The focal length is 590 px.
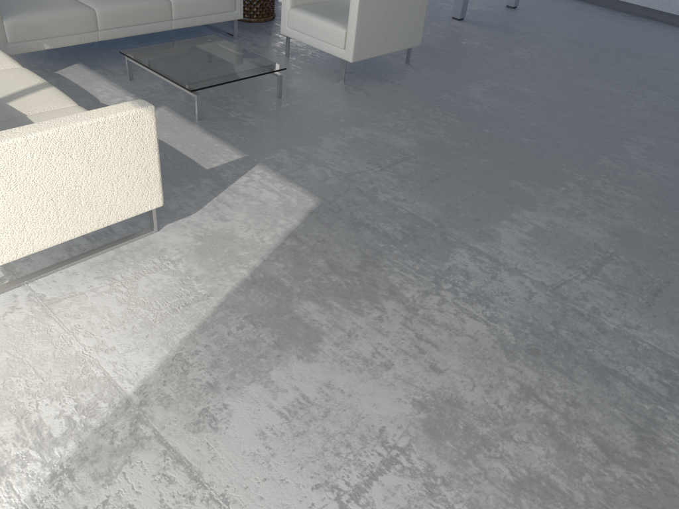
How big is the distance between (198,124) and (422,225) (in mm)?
1498

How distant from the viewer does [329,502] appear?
1608 millimetres

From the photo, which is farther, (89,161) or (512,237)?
(512,237)

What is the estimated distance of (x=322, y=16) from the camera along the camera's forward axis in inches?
163

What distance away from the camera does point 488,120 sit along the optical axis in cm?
390

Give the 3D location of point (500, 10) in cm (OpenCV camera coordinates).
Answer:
(177, -269, 648)

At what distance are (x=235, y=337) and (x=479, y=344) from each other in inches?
35.0

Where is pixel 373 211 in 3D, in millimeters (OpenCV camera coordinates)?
(165, -207, 2842)

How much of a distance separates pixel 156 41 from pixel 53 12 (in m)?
0.96

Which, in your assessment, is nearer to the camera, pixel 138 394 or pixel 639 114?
pixel 138 394

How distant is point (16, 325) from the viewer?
202 centimetres

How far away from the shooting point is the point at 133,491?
62.1 inches

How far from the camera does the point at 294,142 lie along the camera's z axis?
335cm

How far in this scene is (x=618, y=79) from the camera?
4.89m

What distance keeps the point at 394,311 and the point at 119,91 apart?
2.46m

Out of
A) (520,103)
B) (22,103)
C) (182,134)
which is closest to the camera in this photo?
(22,103)

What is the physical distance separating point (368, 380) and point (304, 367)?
0.22 metres

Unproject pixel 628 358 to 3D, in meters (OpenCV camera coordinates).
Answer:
(1.08, 0.39, 2.19)

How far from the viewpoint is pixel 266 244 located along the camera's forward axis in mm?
2537

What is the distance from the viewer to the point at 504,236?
9.11 ft

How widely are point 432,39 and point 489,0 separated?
2045 mm

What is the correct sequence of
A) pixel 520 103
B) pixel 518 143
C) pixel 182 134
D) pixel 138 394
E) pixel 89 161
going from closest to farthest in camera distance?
pixel 138 394, pixel 89 161, pixel 182 134, pixel 518 143, pixel 520 103

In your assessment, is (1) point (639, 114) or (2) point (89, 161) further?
(1) point (639, 114)
